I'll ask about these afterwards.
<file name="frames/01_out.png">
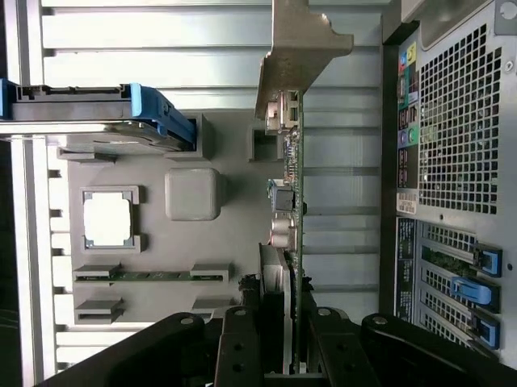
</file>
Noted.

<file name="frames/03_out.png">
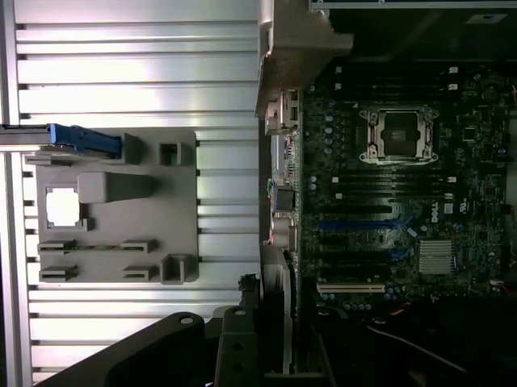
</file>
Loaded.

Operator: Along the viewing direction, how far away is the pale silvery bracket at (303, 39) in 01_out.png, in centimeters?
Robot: 9.3
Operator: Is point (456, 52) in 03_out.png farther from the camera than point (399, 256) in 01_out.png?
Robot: Yes
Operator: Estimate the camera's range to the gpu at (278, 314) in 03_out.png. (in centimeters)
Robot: 12.4
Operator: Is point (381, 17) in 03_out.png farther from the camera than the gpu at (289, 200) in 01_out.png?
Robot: Yes
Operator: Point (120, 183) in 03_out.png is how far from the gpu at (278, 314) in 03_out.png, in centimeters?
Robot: 25.8
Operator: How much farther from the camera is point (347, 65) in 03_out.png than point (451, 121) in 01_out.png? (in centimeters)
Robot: 17.8
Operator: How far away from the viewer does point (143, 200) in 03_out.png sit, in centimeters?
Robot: 43.1
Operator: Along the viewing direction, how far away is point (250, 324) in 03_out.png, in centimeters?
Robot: 10.0
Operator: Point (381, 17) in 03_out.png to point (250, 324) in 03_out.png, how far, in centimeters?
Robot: 28.5
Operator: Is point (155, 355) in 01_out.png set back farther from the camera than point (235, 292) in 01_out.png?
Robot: No
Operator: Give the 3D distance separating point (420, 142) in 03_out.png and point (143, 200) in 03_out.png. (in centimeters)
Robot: 37.3
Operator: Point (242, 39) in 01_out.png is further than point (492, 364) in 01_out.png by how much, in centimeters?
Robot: 23.1
